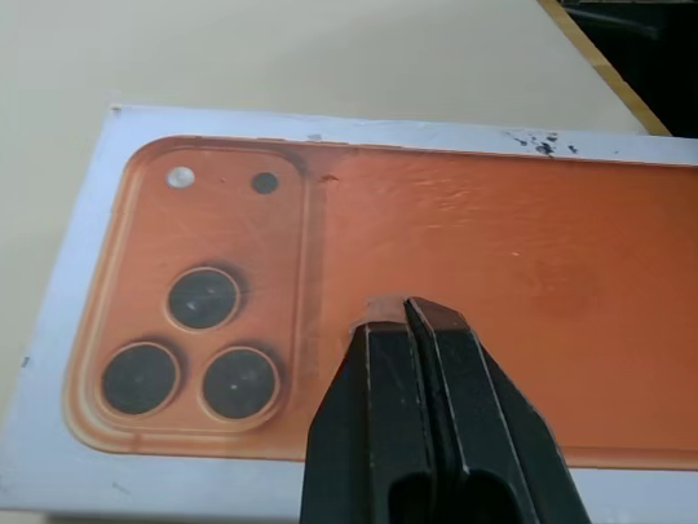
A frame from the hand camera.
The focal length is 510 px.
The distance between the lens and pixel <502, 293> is 4 in.
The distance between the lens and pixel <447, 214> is 5 in.
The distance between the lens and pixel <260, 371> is 4 in.
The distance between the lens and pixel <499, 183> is 5 in.
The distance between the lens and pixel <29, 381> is 4 in.
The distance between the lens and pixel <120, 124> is 5 in.
